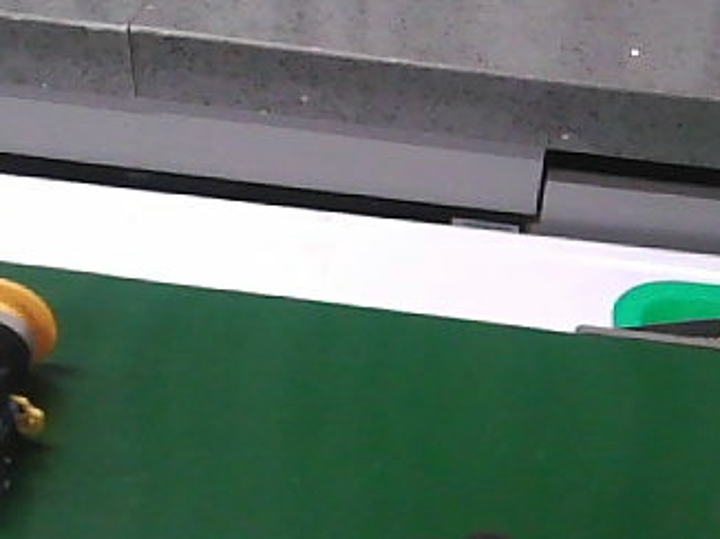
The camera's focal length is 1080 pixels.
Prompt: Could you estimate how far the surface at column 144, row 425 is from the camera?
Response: 0.368 m

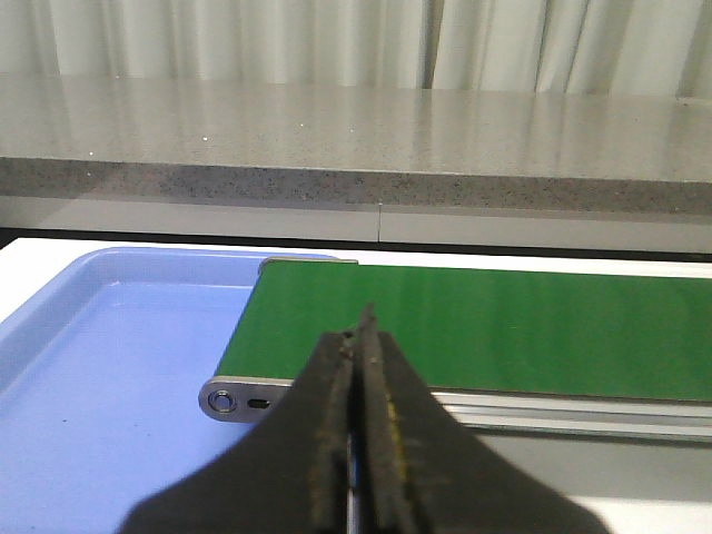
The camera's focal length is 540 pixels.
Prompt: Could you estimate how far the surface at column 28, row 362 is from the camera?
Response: 0.410 m

